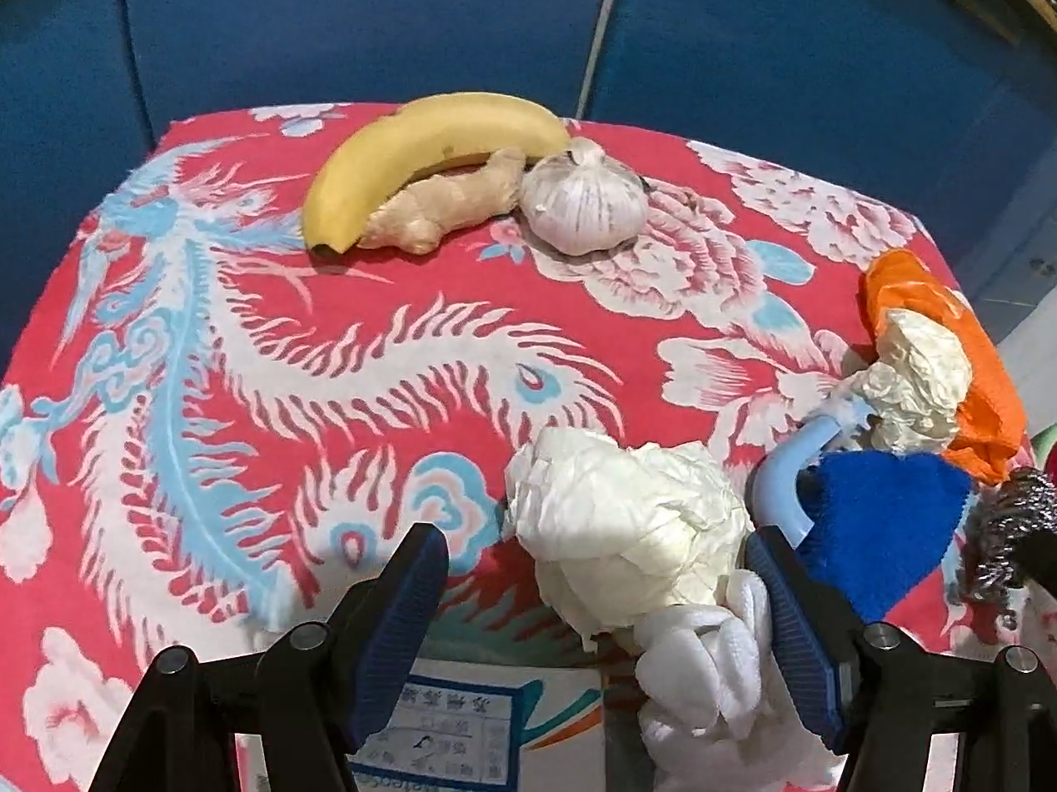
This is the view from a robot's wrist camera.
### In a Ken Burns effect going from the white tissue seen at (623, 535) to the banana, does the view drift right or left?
left

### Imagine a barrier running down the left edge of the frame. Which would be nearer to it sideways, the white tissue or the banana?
the banana

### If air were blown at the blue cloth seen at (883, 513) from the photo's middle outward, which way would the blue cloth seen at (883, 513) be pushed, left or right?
right

